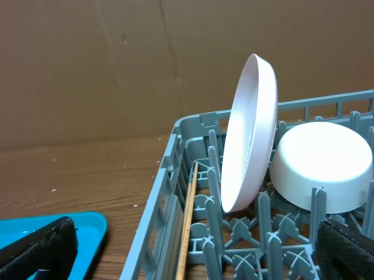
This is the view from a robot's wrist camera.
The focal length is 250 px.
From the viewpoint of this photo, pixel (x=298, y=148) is 28.0 cm away.
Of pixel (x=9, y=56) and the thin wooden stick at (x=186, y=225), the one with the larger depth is pixel (x=9, y=56).
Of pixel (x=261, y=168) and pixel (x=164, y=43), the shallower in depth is pixel (x=261, y=168).
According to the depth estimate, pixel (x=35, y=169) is 61.9 cm from the camera.
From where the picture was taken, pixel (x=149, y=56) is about 58.6 cm away.
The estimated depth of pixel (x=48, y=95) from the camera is 68.1 cm.
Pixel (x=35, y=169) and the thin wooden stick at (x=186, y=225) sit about 48.0 cm from each other.
